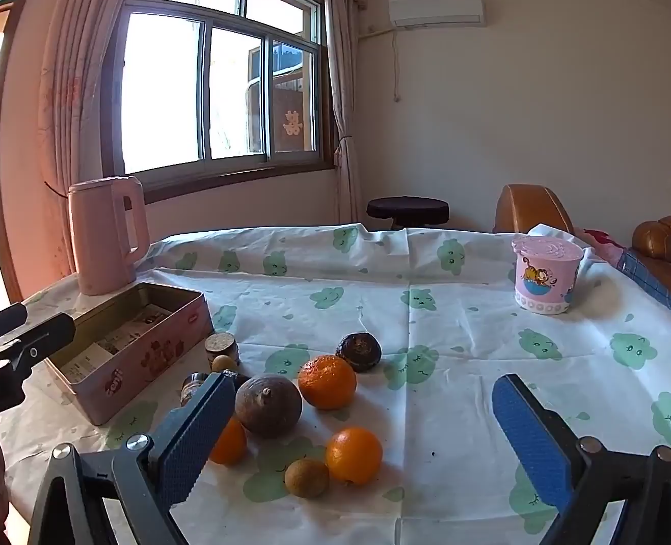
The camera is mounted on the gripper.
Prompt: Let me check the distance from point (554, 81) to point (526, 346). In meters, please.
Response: 2.507 m.

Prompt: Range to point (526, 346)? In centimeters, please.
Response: 28.6 cm.

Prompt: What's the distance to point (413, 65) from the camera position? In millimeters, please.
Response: 2149 mm.

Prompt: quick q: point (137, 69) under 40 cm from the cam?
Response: Nope.

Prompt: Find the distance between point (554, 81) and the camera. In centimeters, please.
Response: 161.8 cm.

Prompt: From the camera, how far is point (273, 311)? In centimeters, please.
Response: 39.5 cm.

